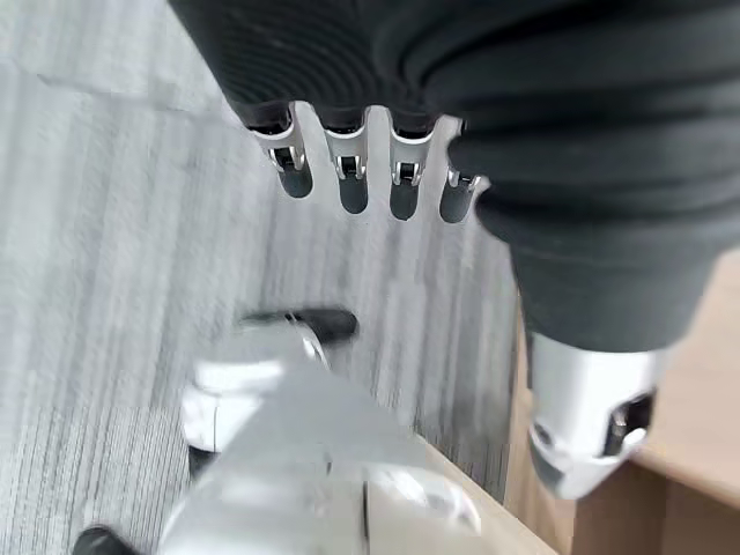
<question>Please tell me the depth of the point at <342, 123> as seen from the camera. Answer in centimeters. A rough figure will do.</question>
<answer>~14 cm.</answer>
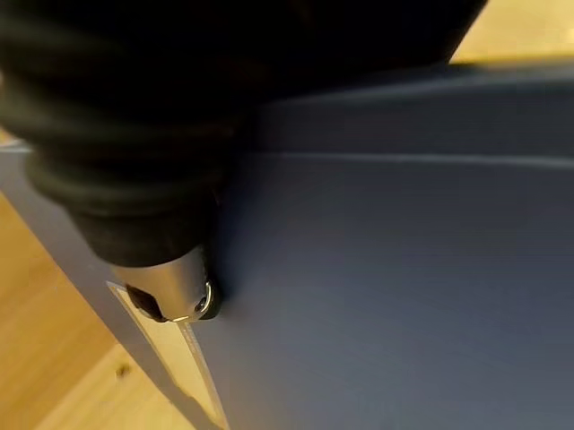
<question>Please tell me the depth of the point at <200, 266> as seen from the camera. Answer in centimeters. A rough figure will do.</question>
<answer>~9 cm.</answer>
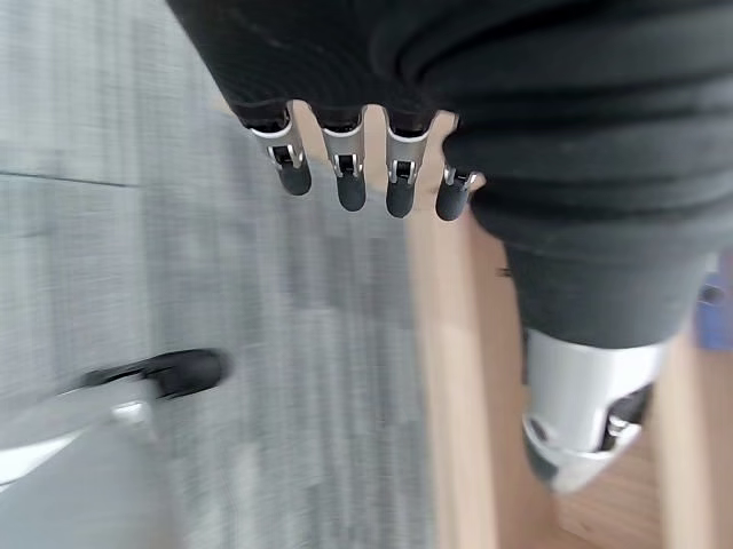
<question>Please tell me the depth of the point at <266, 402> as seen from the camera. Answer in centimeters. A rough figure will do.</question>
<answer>~61 cm.</answer>
